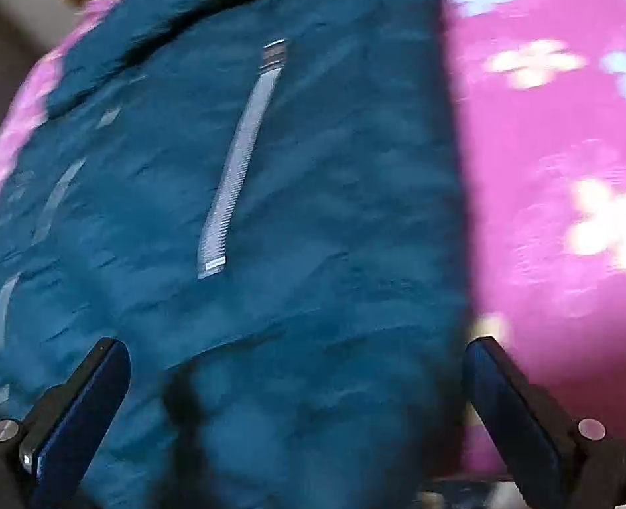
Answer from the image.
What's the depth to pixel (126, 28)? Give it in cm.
Pixel (126, 28) sits about 32.7 centimetres away.

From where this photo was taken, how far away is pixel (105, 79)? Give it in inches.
Close to 14.2 inches.

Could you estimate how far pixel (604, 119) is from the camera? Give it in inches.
I'd estimate 5.0 inches.

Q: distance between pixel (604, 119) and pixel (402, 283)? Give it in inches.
Around 4.3 inches.

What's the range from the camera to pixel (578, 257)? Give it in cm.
Its depth is about 11.0 centimetres.

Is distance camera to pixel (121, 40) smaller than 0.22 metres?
no

